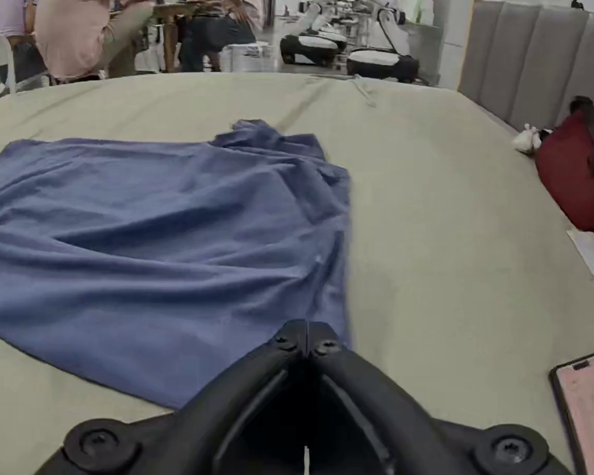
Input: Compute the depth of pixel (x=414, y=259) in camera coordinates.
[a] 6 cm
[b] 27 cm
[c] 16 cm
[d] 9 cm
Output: b
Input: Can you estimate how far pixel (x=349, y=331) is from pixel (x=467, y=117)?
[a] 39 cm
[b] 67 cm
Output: b
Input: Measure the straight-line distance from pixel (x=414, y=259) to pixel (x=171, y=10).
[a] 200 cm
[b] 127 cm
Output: a
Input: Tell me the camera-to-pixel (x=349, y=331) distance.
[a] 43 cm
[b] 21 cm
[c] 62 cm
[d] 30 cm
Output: b
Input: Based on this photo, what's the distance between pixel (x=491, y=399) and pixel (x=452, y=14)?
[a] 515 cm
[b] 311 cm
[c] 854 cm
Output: b
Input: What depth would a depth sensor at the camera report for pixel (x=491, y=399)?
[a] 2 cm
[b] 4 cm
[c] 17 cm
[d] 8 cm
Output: c
